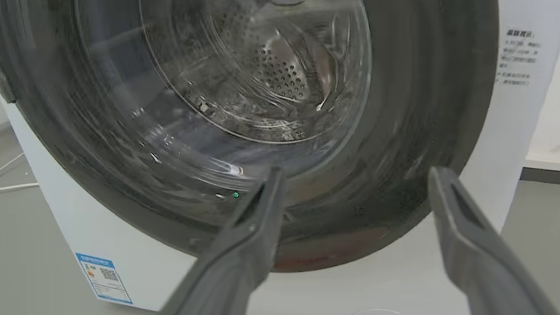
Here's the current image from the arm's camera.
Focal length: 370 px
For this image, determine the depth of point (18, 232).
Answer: ~98.4 cm
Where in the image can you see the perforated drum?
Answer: (272, 65)
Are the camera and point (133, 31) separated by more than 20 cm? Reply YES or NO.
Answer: YES
